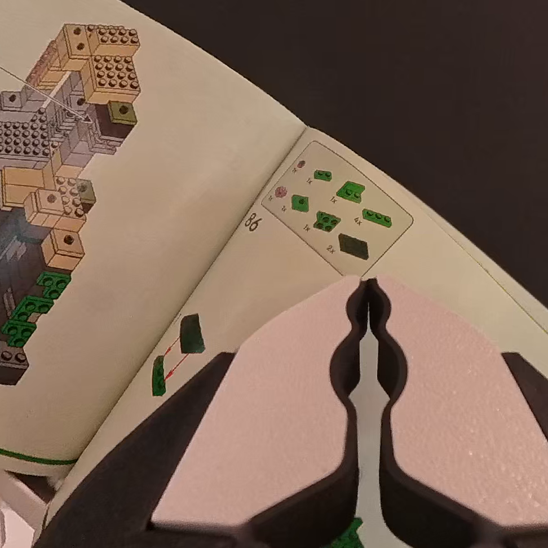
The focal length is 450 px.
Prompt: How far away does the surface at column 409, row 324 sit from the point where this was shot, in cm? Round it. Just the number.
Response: 10

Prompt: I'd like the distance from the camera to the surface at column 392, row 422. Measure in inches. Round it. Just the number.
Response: 3

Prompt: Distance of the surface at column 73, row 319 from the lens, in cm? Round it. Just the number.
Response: 19

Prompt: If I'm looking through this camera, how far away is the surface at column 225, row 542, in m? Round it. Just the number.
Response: 0.06

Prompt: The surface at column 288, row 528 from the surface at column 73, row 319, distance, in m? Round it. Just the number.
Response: 0.15

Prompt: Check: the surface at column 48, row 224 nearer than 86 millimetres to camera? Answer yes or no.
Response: no

